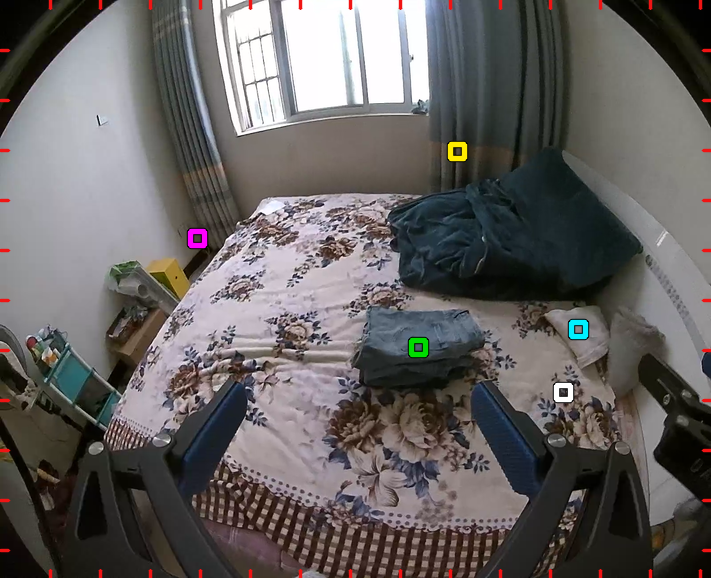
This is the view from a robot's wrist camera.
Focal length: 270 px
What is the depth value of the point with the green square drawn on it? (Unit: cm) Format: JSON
{"result_cm": 65.8}
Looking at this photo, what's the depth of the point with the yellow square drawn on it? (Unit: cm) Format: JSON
{"result_cm": 137.6}
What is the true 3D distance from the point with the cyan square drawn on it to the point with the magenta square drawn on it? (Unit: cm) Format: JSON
{"result_cm": 264.6}
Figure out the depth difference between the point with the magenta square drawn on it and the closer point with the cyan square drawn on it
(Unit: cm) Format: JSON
{"result_cm": 135.1}
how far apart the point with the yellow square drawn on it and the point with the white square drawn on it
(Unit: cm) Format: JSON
{"result_cm": 139.7}
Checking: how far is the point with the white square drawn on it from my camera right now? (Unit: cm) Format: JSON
{"result_cm": 61.9}
